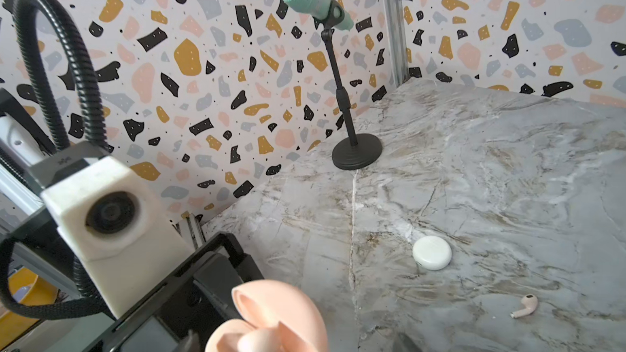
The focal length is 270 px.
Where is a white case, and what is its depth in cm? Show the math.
Position in the image: (432, 252)
Opposite edges: (431, 235), (433, 270)
Size in pixels = √((433 - 431)² + (270 - 235)²) = 35 px
Actual size ≈ 4.7 cm
Depth = focal length × actual size / size in pixels = 270 × 4.7 / 35 = 36.3 cm
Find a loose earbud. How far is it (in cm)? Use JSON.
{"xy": [528, 305], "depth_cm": 30.6}
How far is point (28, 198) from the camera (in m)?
0.267
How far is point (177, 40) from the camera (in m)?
0.567
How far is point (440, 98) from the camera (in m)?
0.674
